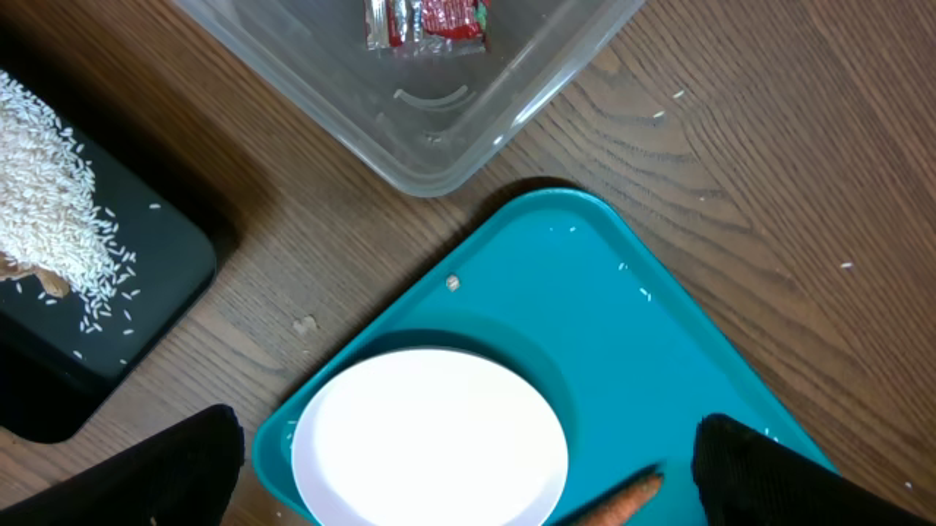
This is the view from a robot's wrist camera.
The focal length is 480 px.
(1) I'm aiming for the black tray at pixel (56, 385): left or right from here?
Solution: From what I can see, left.
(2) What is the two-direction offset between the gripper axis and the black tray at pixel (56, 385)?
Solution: It's 272 mm left and 136 mm down in the gripper's frame.
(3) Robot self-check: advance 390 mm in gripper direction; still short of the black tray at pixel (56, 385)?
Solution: no
